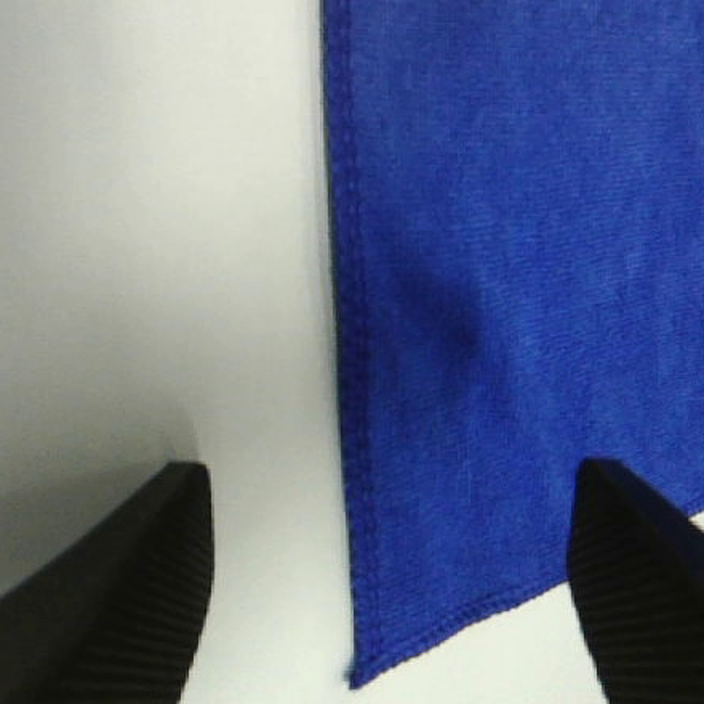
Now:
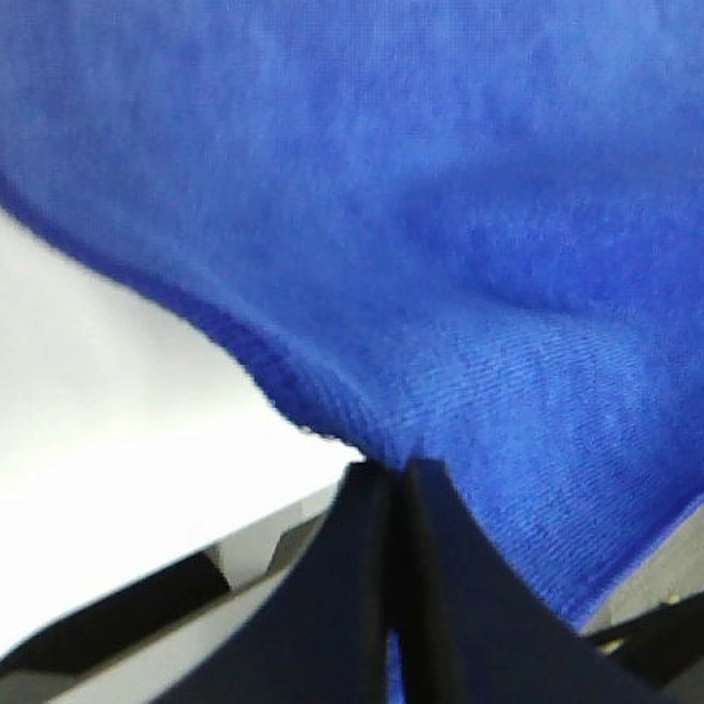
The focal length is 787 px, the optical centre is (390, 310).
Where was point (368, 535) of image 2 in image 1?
on the gripper
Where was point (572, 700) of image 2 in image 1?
on the gripper
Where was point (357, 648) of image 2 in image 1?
on the gripper
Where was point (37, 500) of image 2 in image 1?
out of view
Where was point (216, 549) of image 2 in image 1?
out of view
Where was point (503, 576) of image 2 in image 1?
on the gripper
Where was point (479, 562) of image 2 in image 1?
on the gripper
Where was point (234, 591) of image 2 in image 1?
out of view
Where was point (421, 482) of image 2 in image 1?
on the gripper
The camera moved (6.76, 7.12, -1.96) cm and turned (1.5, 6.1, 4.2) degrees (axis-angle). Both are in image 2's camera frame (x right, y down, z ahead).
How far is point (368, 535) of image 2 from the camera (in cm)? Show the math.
In image 1: it moves with the camera, so can't triangulate
Estimated depth ≈ 9.3 cm
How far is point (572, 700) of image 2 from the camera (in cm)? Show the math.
In image 1: it moves with the camera, so can't triangulate
Estimated depth ≈ 6.2 cm
